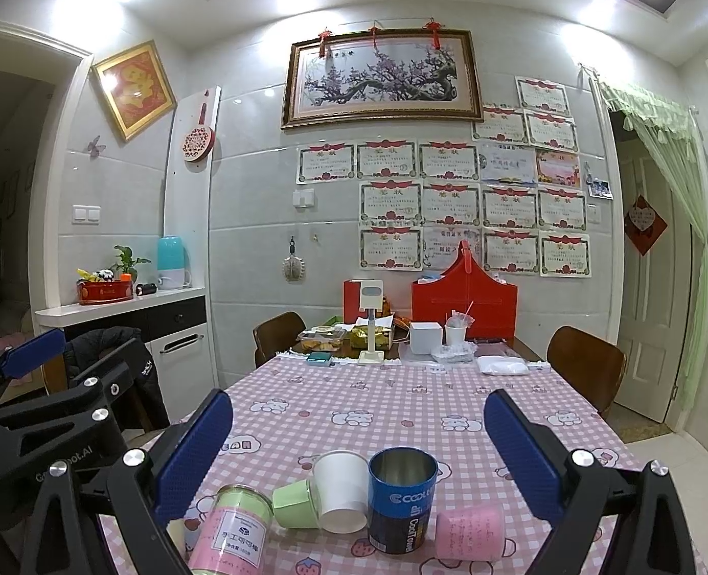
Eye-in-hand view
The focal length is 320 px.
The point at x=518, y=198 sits 48.4in from the camera.
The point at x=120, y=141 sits 46.6in from the camera.
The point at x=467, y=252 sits 43.5in from the camera.
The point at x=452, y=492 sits 13.4in from the camera.
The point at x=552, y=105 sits 44.6in from the camera.
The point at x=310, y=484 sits 11.6in from the camera.
